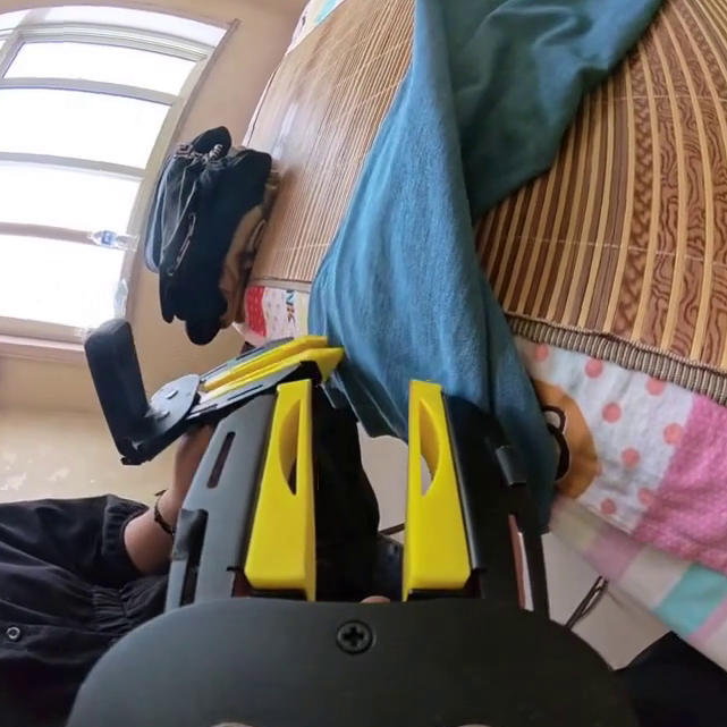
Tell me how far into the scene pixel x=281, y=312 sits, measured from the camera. About 38.9 centimetres
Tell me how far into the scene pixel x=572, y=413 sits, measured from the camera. About 12.9 centimetres
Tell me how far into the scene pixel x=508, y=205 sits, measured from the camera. About 16.1 centimetres
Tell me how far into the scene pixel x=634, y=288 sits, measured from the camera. About 10.6 centimetres
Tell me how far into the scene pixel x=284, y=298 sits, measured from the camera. About 38.6 centimetres
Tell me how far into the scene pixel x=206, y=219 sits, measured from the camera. About 46.0 centimetres
